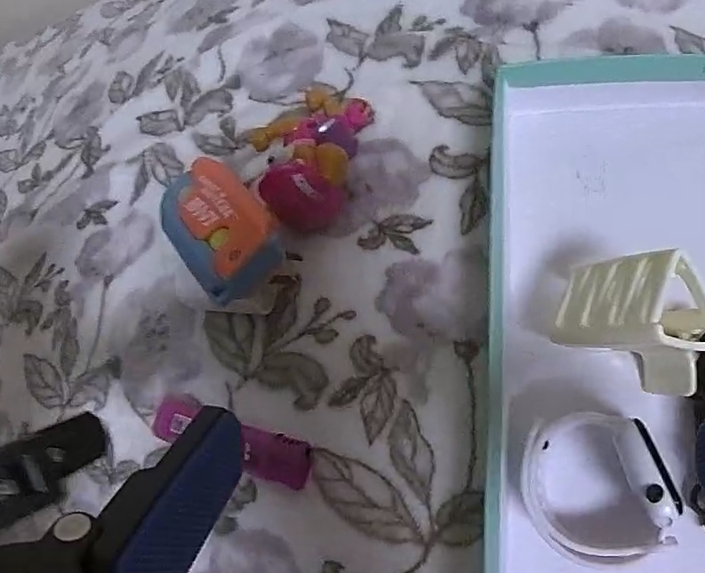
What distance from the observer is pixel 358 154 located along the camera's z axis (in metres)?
0.277

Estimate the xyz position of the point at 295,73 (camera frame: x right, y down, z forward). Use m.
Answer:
(-0.039, -0.130, 0.321)

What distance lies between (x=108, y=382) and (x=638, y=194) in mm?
279

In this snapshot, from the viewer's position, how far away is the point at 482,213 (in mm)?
238

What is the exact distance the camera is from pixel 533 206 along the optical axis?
0.743 ft

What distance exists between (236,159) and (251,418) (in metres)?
0.151

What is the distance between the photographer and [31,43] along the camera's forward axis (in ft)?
1.840

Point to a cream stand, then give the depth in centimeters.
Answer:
(629, 306), 14.8 centimeters

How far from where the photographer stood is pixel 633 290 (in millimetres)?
150

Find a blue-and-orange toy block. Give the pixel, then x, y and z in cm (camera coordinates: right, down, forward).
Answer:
(222,234), at (-5.5, -2.1, 22.4)

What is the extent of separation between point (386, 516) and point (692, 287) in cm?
13.8

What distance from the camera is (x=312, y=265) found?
0.257 meters

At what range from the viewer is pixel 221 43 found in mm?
374

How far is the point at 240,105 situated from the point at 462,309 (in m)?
0.198

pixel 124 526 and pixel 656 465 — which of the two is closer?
pixel 124 526

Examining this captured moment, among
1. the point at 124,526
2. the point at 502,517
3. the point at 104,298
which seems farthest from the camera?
the point at 104,298

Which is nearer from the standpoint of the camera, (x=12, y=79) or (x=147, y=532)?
(x=147, y=532)

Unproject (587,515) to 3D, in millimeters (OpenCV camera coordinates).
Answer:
(79, 83, 168)

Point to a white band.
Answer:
(589,483)

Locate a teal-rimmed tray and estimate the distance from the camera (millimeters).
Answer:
(588, 173), 224 millimeters

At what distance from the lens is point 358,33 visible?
31.9 cm
